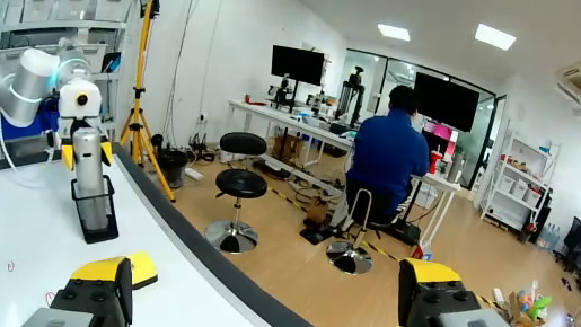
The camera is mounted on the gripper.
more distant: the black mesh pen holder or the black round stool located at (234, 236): The black round stool.
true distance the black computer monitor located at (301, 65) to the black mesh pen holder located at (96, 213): 2.40 m.
